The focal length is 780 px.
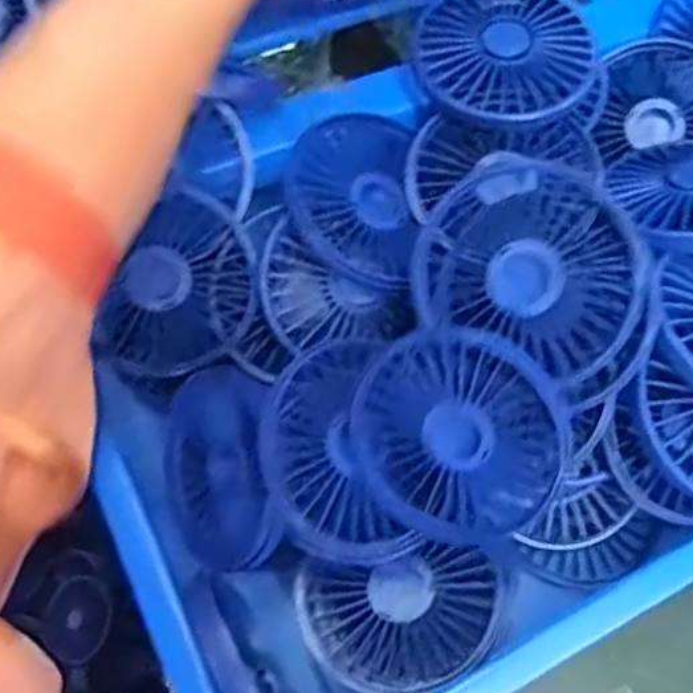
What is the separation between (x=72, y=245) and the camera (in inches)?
10.32

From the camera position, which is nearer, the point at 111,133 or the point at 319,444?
the point at 111,133

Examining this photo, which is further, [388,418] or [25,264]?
[388,418]

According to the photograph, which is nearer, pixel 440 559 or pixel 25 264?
pixel 25 264

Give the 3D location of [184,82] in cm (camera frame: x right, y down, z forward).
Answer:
(-5.6, -9.3, 28.2)

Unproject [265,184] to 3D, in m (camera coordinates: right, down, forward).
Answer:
(-0.037, -0.077, 0.376)

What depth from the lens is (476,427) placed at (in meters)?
0.304

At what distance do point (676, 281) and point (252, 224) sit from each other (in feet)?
0.627

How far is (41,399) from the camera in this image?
291mm

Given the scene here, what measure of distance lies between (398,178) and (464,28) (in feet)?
0.264

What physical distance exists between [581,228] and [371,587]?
0.585ft

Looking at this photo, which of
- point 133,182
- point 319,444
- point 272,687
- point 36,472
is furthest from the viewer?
point 272,687

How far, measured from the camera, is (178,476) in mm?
378

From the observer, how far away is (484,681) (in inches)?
11.93

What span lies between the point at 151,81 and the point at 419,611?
0.767 feet

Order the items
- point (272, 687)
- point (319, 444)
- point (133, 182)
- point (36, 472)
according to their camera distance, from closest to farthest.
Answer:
point (36, 472)
point (133, 182)
point (319, 444)
point (272, 687)

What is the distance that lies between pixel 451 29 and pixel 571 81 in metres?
0.063

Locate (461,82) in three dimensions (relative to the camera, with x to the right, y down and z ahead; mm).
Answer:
(53, -122, 355)

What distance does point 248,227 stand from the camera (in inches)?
14.41

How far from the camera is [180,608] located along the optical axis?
320 mm

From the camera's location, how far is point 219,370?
36.7 cm

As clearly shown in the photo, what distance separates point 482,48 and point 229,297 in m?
0.167

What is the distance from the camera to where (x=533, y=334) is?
304 millimetres
